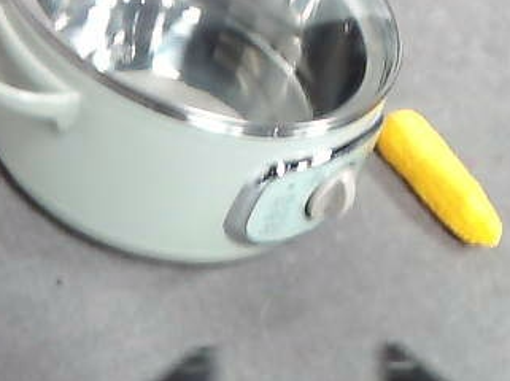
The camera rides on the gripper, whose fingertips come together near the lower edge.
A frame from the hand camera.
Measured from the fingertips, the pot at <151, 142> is 24.7 cm away.
